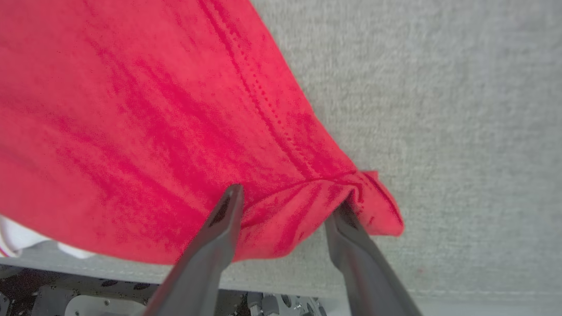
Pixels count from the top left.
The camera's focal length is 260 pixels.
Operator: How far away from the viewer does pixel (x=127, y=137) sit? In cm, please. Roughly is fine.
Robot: I'd estimate 11 cm.
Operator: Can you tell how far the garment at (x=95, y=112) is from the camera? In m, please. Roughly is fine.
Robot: It's about 0.11 m away.
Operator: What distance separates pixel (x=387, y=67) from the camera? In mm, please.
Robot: The camera is 95 mm from pixel (x=387, y=67).
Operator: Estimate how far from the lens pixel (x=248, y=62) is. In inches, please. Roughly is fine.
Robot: Around 4 in.
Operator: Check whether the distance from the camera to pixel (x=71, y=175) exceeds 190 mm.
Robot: nope
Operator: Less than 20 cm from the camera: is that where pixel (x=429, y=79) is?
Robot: yep
